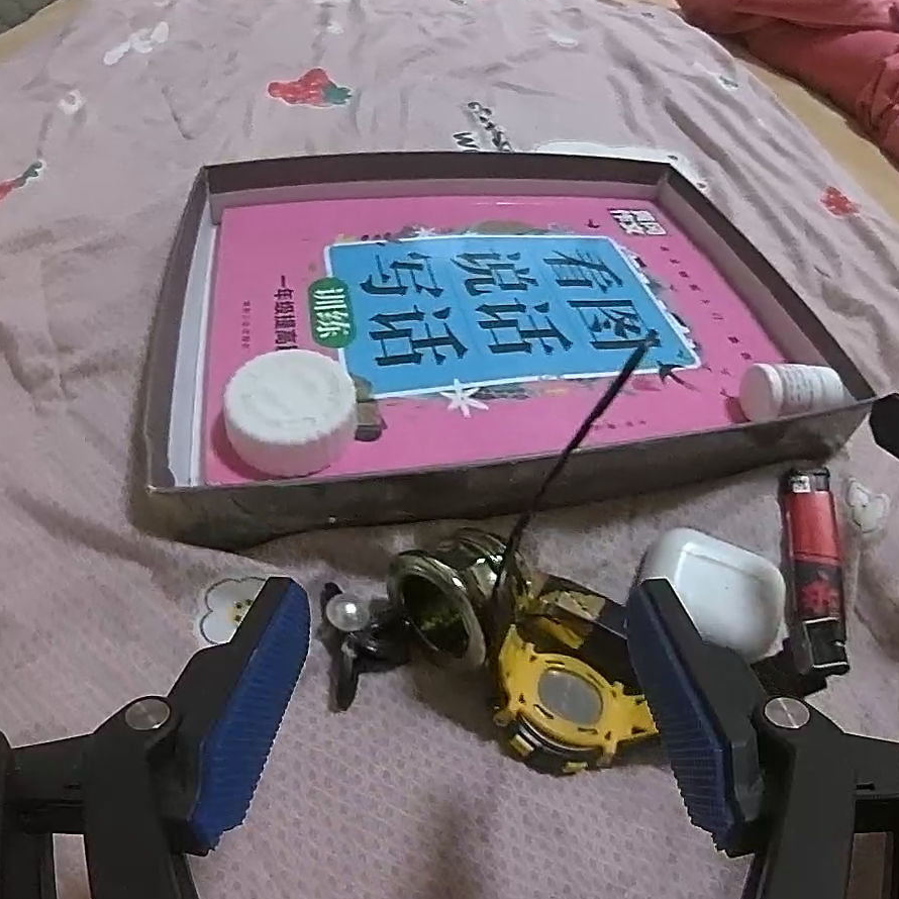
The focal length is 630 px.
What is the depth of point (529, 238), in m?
0.347
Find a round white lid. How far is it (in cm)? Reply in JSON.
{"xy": [289, 414], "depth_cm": 21.4}
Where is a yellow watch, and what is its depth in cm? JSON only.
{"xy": [569, 699], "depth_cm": 18.5}
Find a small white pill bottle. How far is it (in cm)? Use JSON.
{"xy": [792, 388], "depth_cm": 25.1}
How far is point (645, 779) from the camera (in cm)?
17.1
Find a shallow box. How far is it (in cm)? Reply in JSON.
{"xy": [241, 523], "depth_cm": 19.0}
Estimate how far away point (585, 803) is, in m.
0.164
